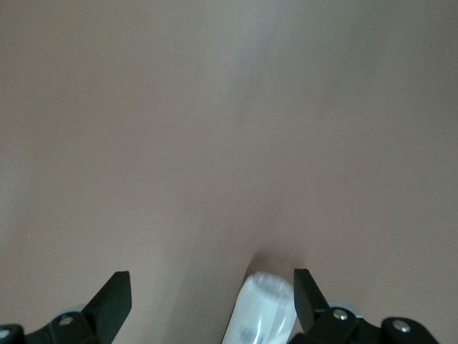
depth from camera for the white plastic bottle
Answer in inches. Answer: 12.2 in
